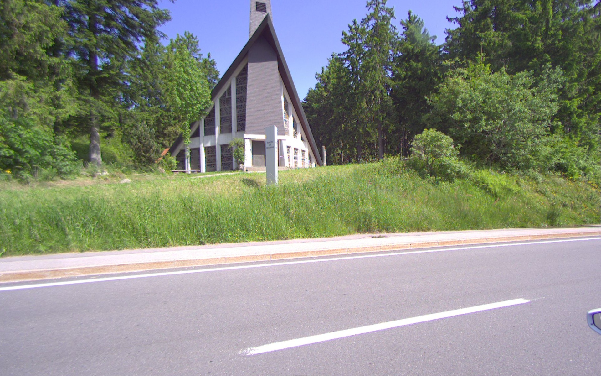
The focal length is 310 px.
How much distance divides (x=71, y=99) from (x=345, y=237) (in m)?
15.6

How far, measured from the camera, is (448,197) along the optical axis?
13515 millimetres

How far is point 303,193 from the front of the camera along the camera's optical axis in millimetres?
11153

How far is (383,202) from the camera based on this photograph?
481 inches

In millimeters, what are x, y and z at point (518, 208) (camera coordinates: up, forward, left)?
(-812, 14353, -10064)

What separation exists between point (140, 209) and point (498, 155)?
1954cm

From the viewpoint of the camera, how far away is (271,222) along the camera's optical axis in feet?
32.2

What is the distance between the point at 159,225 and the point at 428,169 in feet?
41.8

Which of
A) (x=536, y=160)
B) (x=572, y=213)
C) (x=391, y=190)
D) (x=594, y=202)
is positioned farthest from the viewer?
(x=536, y=160)

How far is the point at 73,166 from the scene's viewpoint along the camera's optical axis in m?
15.4

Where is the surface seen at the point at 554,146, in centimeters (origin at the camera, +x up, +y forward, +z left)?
(252, 1864, -1520)

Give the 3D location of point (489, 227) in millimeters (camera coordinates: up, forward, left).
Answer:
(-1424, 12226, -7393)

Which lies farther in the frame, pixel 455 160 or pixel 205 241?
pixel 455 160

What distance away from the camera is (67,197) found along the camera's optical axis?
26.9 feet

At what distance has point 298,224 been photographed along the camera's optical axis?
33.4 feet

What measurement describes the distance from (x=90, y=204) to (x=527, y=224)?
16.5 m

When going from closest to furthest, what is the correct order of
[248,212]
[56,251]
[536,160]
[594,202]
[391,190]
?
[56,251], [248,212], [391,190], [594,202], [536,160]

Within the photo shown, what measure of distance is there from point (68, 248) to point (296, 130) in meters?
29.1

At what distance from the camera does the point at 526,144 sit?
18217 millimetres

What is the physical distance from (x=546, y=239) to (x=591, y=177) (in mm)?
14785

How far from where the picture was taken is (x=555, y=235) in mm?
10655

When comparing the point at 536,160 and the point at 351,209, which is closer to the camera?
the point at 351,209

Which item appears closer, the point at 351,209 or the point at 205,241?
the point at 205,241
